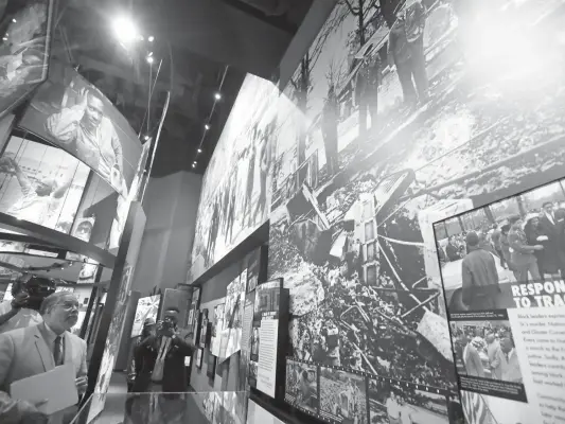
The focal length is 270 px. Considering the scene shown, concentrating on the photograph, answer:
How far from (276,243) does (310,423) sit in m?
1.51

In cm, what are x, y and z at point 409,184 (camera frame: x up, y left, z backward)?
(14, -65, -140)

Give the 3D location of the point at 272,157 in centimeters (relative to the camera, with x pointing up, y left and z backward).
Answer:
(68, 13, -337)

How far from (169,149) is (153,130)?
3742 mm

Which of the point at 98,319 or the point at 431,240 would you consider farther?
the point at 98,319

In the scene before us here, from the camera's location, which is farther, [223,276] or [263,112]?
[223,276]

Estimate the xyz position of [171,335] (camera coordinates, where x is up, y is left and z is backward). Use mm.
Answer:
(-1948, 1763, -4207)

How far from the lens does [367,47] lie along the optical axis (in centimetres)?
196

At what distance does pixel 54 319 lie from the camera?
181 centimetres

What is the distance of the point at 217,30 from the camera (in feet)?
11.7

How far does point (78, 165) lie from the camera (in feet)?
12.2

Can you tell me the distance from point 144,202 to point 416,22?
1006cm

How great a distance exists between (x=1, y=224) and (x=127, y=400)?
214 cm

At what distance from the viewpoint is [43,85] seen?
265 cm

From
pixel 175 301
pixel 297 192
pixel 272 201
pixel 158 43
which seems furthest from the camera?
pixel 175 301

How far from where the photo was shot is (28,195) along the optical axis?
2891 millimetres

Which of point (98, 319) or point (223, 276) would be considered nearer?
point (98, 319)

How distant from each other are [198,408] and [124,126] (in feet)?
13.5

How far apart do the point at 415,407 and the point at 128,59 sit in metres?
5.39

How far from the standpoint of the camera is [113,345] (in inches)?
140

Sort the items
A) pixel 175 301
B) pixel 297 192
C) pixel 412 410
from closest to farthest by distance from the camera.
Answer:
1. pixel 412 410
2. pixel 297 192
3. pixel 175 301

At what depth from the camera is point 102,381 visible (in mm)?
3268

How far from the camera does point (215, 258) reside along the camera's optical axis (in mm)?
5421
